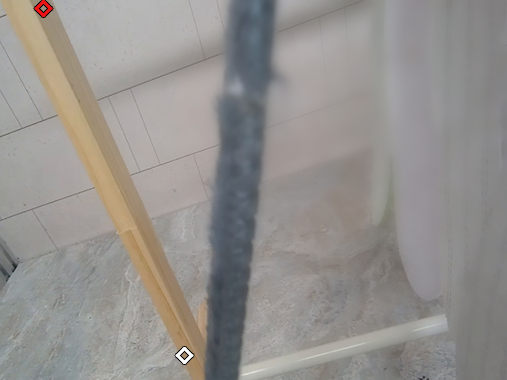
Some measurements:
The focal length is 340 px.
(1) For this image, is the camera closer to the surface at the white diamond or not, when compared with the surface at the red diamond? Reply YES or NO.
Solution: NO.
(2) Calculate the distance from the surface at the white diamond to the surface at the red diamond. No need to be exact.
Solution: 206 mm.
